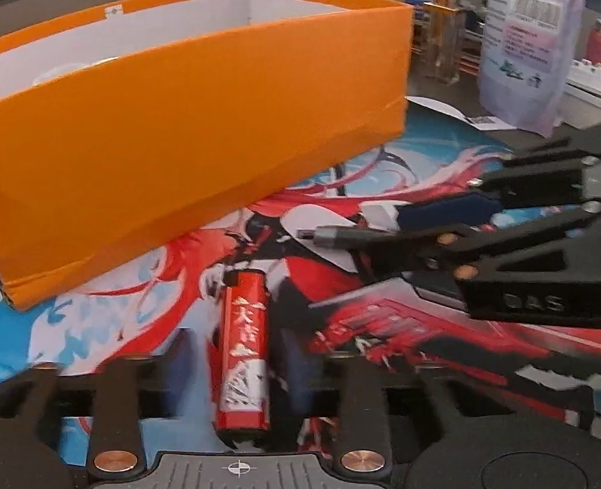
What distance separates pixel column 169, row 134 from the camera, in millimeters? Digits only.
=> 178
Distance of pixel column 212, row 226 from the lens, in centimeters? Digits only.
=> 22.8
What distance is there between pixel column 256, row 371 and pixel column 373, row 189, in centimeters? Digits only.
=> 15.5
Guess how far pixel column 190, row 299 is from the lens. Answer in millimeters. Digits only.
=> 190
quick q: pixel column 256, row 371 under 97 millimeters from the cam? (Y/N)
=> N
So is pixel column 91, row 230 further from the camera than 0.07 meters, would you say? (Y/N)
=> Y
